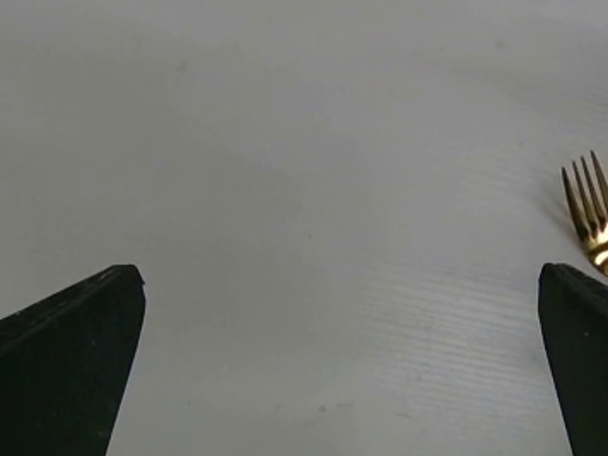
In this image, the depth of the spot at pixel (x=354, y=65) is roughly 315 millimeters.
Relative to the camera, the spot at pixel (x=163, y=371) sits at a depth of 266 millimeters.
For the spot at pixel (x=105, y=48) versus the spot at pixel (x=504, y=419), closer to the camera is the spot at pixel (x=504, y=419).
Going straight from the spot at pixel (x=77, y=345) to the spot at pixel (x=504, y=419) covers 194 millimeters.
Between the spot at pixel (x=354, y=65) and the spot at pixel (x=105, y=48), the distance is 115 millimeters.
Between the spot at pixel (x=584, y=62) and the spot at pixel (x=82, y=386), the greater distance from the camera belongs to the spot at pixel (x=584, y=62).
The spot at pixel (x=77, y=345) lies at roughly 123 millimeters from the camera.
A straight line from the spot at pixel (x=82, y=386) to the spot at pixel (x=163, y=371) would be 145 millimeters long.
